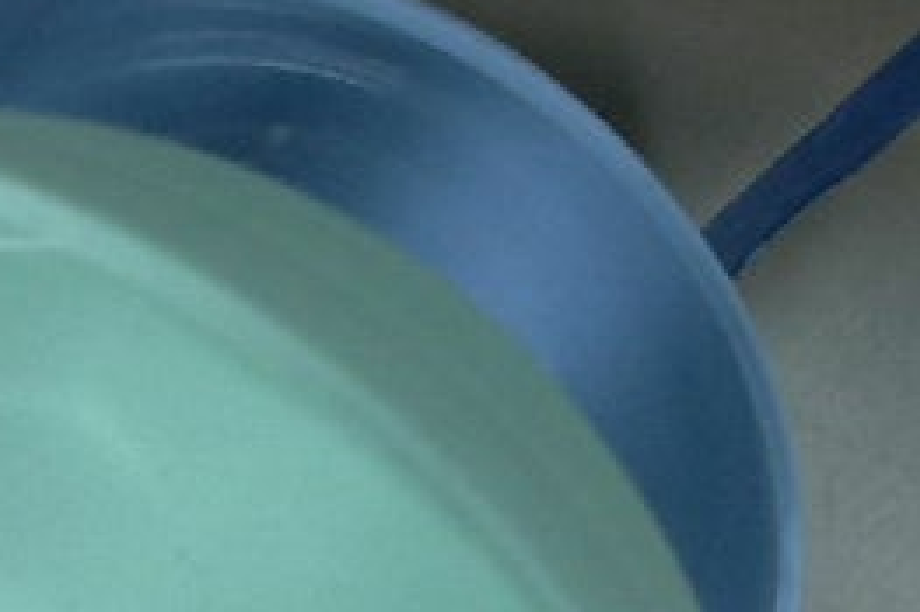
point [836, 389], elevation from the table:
0.0 in.
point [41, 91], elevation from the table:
1.2 in.
